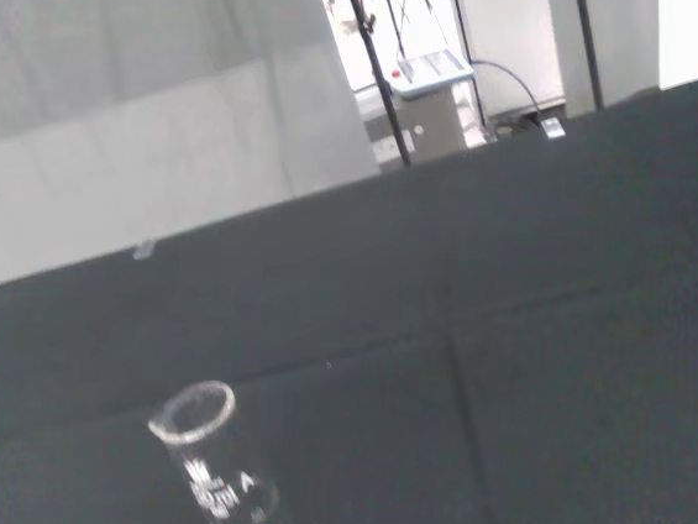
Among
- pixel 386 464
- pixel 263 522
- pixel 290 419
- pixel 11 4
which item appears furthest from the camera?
pixel 11 4

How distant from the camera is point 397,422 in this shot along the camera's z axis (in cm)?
51.8

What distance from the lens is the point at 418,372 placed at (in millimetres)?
556

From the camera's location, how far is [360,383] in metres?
0.566

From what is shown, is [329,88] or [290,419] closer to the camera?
[290,419]

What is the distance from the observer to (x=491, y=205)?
74.0 centimetres

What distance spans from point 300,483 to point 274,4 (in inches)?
54.50

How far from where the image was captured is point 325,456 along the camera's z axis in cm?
51.0

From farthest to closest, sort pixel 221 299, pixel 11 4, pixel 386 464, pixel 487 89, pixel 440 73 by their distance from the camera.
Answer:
pixel 487 89 → pixel 440 73 → pixel 11 4 → pixel 221 299 → pixel 386 464

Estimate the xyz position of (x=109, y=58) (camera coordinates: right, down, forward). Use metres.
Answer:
(-0.535, -0.455, 1.693)

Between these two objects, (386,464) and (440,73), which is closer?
(386,464)

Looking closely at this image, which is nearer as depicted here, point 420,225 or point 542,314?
point 542,314

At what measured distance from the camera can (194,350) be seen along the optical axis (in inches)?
26.70

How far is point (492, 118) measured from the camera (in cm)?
250.4

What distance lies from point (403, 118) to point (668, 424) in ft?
5.607

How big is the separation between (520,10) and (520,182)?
5.636ft

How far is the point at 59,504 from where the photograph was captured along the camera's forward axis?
0.551m

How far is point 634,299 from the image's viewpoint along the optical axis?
1.819 ft

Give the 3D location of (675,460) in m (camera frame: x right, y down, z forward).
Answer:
(0.181, 0.110, 0.425)

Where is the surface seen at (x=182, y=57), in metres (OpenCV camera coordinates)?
(-0.376, -0.462, 1.707)

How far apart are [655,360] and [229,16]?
1406 millimetres

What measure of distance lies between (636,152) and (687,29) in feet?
2.235

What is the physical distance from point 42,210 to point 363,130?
0.804 meters
